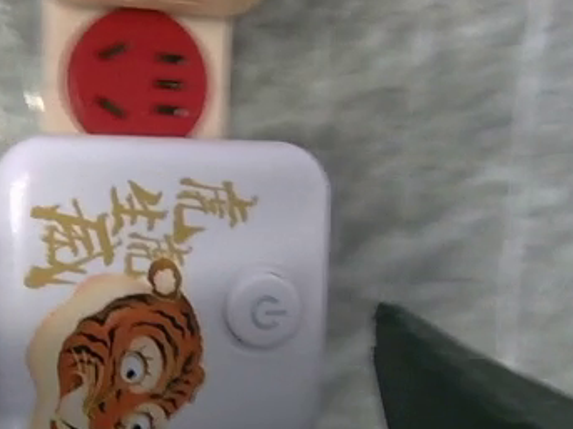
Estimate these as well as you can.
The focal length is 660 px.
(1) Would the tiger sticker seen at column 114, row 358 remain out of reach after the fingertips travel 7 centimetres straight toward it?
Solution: no
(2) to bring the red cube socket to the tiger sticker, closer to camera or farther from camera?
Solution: closer
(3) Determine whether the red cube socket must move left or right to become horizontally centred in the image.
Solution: right
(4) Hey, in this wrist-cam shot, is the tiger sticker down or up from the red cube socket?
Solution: down
